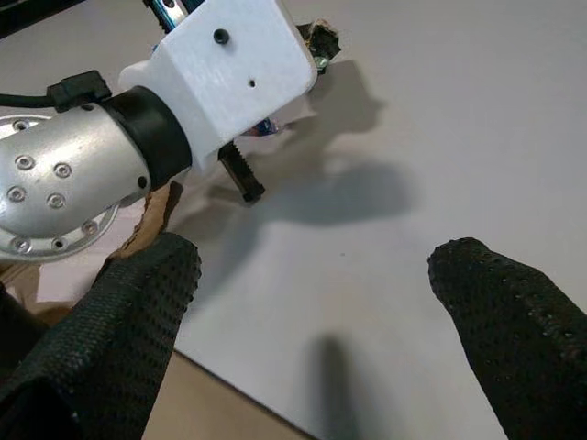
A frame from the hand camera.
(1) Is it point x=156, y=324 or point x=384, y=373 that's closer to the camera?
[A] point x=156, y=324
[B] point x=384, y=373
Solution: A
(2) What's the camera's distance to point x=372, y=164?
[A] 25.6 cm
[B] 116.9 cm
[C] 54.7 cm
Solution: A
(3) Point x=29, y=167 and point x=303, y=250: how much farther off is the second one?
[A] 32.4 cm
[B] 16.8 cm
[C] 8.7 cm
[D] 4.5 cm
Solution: C
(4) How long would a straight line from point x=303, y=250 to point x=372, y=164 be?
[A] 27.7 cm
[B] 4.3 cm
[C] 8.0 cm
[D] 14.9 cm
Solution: C
